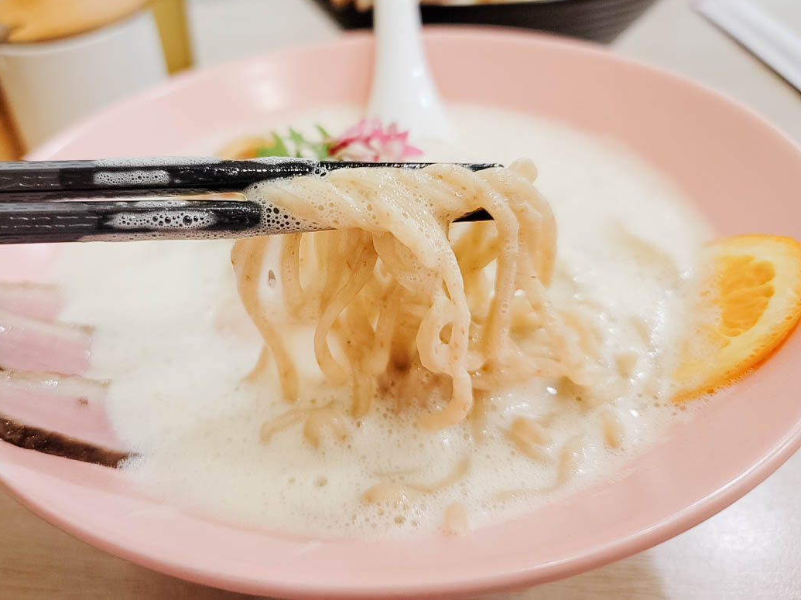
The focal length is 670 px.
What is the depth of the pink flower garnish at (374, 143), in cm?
27.6
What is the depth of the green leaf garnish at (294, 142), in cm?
27.8
